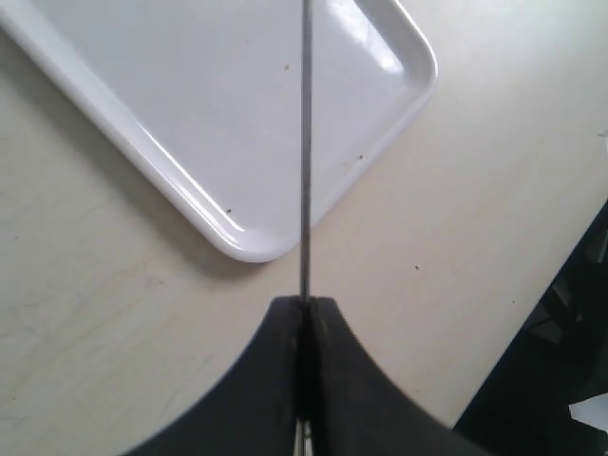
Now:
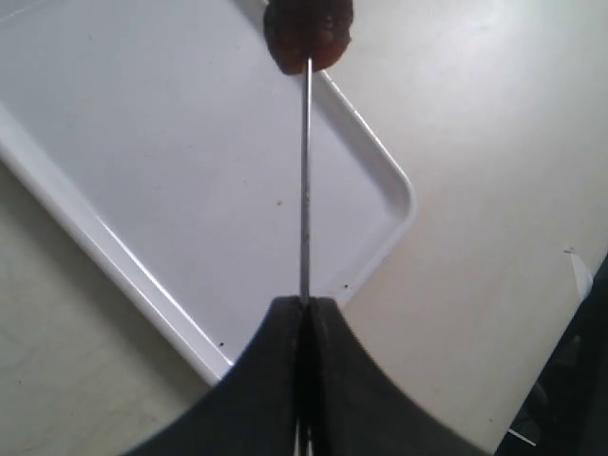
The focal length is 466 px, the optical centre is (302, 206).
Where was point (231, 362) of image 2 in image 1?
[240, 229]
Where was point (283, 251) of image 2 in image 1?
[292, 119]
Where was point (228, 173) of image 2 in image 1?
[229, 30]
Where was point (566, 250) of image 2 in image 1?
[600, 133]
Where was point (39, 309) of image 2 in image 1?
[32, 164]
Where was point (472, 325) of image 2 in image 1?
[496, 206]
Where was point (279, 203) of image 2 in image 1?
[287, 67]
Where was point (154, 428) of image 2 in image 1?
[162, 290]
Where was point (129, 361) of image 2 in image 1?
[132, 222]
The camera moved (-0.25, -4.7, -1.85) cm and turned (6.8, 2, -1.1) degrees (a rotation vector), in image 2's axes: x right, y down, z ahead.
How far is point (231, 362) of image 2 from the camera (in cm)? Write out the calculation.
Same point in image 1: (240, 229)
Lens distortion: small
Corrected for the turn = (240, 229) rotated by (-6.8, -2, 1.1) degrees = (221, 284)
Shift in y = 284 - 362 = -78 px
Pixels from centre = 284 - 206 = 78 px
Depth = (focal length * move down - pixels from centre * move ahead) / shift = (466 * (-4.7) - 78 * (-1.85)) / (-78) = (-2190.2 - (-144.3)) / (-78) = -2045.9 / (-78) = 26.2 cm
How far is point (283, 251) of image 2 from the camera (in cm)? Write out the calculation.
Same point in image 1: (292, 119)
Lens distortion: small
Corrected for the turn = (292, 119) rotated by (-6.8, -2, 1.1) degrees = (277, 175)
Shift in y = 175 - 251 = -76 px
Pixels from centre = 175 - 206 = -31 px
Depth = (focal length * move down - pixels from centre * move ahead) / shift = (466 * (-4.7) - (-31) * (-1.85)) / (-76) = (-2190.2 - 57.35) / (-76) = -2247.55 / (-76) = 29.6 cm
